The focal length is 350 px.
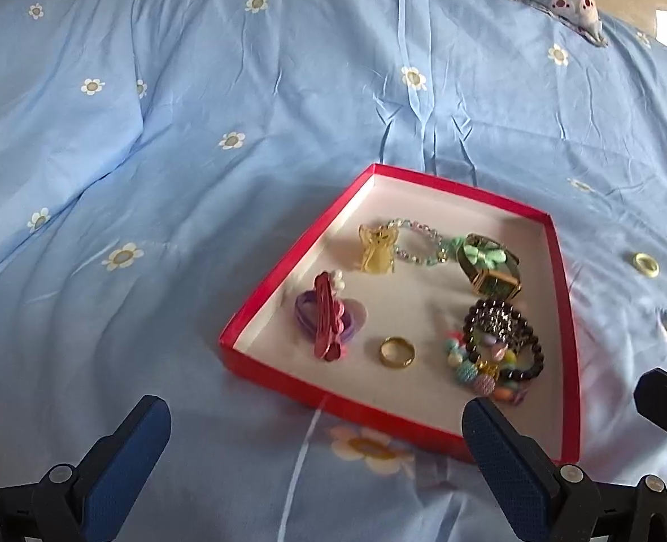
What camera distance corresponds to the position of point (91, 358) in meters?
0.224

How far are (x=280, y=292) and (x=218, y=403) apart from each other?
0.299ft

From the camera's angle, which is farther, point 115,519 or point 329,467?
point 329,467

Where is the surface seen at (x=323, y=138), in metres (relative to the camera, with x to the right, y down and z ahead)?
(-0.014, -0.218, 0.542)

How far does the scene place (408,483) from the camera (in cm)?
13.4

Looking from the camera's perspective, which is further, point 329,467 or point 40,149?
point 40,149

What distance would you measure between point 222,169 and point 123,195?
0.160m

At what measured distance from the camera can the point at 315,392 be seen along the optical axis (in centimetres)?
16.9

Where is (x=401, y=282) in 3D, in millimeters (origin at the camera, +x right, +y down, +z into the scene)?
(53, 8, 270)

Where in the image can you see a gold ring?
(395,350)

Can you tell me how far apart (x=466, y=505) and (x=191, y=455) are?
139 millimetres

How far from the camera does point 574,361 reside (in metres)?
0.181

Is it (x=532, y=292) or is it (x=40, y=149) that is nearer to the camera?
(x=532, y=292)

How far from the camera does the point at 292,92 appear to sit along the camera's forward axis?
55.0 cm

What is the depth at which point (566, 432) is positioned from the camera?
15.3cm

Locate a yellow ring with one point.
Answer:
(645, 265)

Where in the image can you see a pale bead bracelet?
[418, 245]

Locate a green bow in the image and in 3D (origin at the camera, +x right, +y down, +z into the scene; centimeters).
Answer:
[496,256], at (14.1, -1.5, 27.9)

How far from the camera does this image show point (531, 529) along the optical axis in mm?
54

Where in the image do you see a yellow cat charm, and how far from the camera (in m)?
[376, 248], 0.272 m

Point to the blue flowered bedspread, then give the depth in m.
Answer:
(220, 69), 0.565 m

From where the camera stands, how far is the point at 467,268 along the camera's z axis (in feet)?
0.863

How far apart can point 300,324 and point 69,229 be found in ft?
1.292
